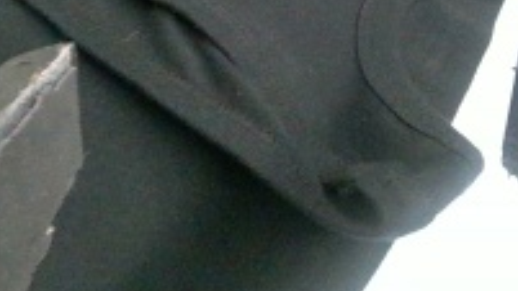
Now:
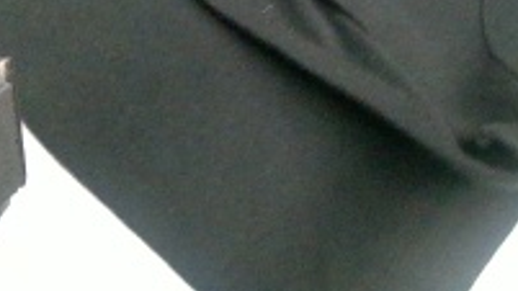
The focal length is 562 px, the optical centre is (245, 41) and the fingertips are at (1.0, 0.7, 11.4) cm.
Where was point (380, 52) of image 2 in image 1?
[247, 87]
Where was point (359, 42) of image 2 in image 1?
[226, 75]
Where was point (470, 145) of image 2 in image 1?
[332, 192]
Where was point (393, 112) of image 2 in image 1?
[256, 157]
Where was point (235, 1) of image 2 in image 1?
[95, 29]
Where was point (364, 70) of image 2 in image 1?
[229, 109]
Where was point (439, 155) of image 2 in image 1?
[300, 206]
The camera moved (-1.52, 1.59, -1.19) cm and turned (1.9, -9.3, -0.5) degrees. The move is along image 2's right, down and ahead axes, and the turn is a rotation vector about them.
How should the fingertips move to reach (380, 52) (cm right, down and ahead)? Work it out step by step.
Same point in image 1: (247, 87)
Lens distortion: small
Corrected for the turn = (247, 87) rotated by (-1.9, 9.3, 0.5) degrees = (339, 107)
Disparity in y = 107 - 52 = 55 px
Pixels from centre = 107 - 41 = 66 px
Depth = (focal length · move down - pixels from centre · move ahead) / disparity = (562 · 1.59 - 66 · (-1.19)) / 55 = (893.58 - (-78.54)) / 55 = 972.12 / 55 = 17.7 cm
Right of the camera = (x - centre x) · depth / focal length = (380 - 245) · 17.7 / 562 = 4.3 cm
Down from the camera = (y - centre y) · depth / focal length = (52 - 41) · 17.7 / 562 = 0.3 cm
Offset = (right, down, depth) - fingertips = (4.3, 0.3, 17.7) - (1.0, 0.7, 11.4) = (3.3, -0.4, 6.3) cm
Between the fingers? no
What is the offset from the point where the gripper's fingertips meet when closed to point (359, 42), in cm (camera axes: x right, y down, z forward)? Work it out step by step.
Same point in image 1: (226, 75)
Lens distortion: small
Corrected for the turn = (226, 75) rotated by (-1.9, 9.3, 0.5) degrees = (317, 94)
Disparity in y = 94 - 42 = 52 px
Pixels from centre = 94 - 41 = 53 px
Depth = (focal length · move down - pixels from centre · move ahead) / disparity = (562 · 1.59 - 53 · (-1.19)) / 52 = (893.58 - (-63.07)) / 52 = 956.65 / 52 = 18.4 cm
Right of the camera = (x - centre x) · depth / focal length = (359 - 245) · 18.4 / 562 = 3.7 cm
Down from the camera = (y - centre y) · depth / focal length = (42 - 41) · 18.4 / 562 = 0.0 cm
Offset = (right, down, depth) - fingertips = (3.7, 0.0, 18.4) - (1.0, 0.7, 11.4) = (2.7, -0.7, 7.0) cm
Between the fingers? no
